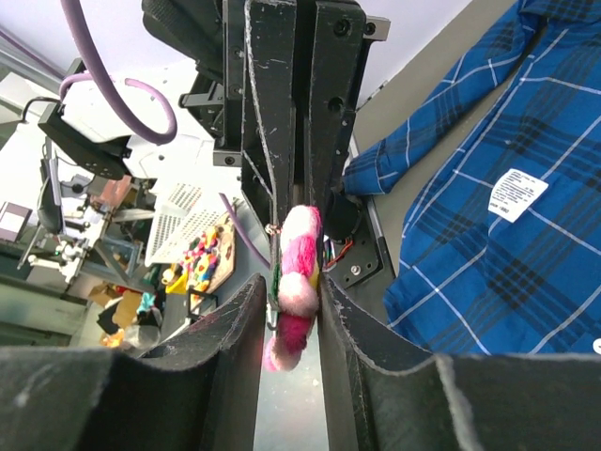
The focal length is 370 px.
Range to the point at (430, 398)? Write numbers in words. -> four centimetres
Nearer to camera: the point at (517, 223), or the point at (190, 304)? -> the point at (517, 223)
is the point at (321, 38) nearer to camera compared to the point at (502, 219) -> yes
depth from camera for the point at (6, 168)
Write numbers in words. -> three hundred twenty-seven centimetres
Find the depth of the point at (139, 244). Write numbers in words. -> three hundred seventy-six centimetres
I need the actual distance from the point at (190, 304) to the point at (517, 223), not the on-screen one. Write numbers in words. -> sixty centimetres
